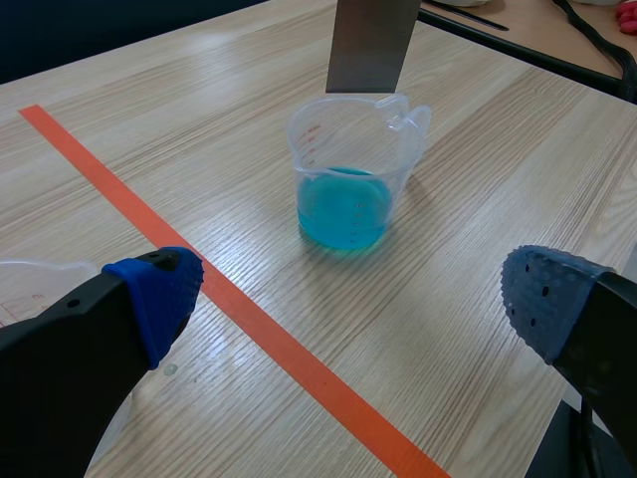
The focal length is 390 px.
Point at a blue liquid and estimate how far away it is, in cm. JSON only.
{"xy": [343, 211], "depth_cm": 27.3}
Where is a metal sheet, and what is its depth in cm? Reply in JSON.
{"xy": [372, 29], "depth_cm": 19.7}
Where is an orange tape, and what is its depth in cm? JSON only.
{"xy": [365, 423], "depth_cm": 22.8}
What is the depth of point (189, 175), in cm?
35.4
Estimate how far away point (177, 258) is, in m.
0.097
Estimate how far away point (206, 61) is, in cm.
49.1
